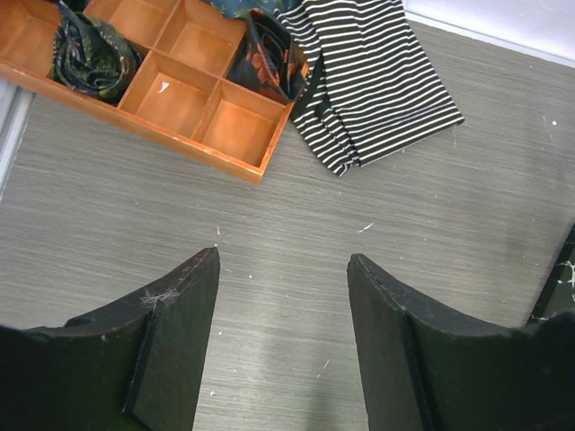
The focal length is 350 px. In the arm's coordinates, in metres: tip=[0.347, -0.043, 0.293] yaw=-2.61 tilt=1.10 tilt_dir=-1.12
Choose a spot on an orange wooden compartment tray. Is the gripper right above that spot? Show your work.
Orange wooden compartment tray: pixel (181, 103)
Where the gripper would land: (245, 279)
Offset right in the image ≈ -0.088 m
Offset up in the image ≈ 0.215 m
Image right, in the arm's axes = (cos(yaw), sin(yaw)) = (cos(-2.61), sin(-2.61)) = (-0.862, -0.507)
Image up, in the arm's axes = (-sin(yaw), cos(yaw)) = (0.507, -0.862)
Move = offset right * image right + offset up * image up = -0.088 * (-0.862, -0.507) + 0.215 * (0.507, -0.862) = (0.185, -0.141) m
Goal = tip + move = (0.347, -0.043) + (0.185, -0.141) = (0.532, -0.184) m
Distance to move = sqrt(0.185^2 + (-0.141)^2) = 0.233 m
Lined up (within 0.02 m)? 0.233 >= 0.02, so no
